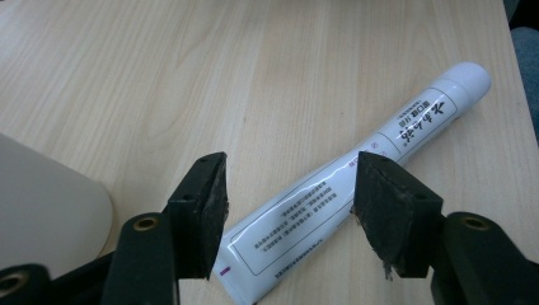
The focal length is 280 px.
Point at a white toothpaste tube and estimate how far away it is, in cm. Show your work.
Position in the image: (273, 238)
Edges: (222, 283), (473, 64)
Size in pixels = √((473 - 222)² + (283 - 64)²) = 333 px
True size ≈ 19.6 cm
Distance = focal length × true size / size in pixels = 280 × 19.6 / 333 = 16.5 cm
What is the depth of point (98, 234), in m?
0.167
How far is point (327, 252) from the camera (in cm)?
16.0
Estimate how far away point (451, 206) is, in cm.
16.2
